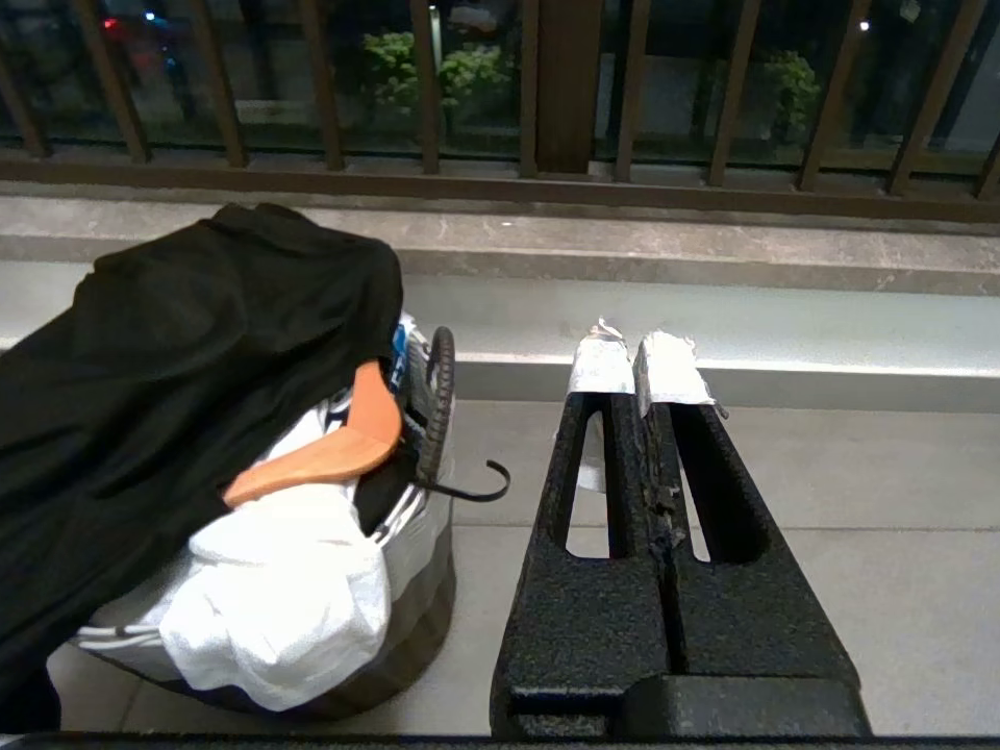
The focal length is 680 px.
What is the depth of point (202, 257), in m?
0.566
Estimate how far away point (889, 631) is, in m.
0.758
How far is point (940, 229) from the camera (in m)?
0.900
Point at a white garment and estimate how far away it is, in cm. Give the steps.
Position in the image: (277, 610)
Opposite edges: (235, 509), (313, 698)
Size in the image = sqrt((313 - 235)^2 + (698 - 509)^2) = 204 px
Real size ≈ 12.6 cm
Depth = focal length * real size / size in the image = 680 * 12.6 / 204 = 42.0 cm
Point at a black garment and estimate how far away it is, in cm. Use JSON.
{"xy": [226, 321], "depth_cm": 50.8}
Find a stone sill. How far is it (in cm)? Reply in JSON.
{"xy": [569, 243], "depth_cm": 85.5}
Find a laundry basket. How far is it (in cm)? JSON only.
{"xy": [411, 534], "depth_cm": 48.1}
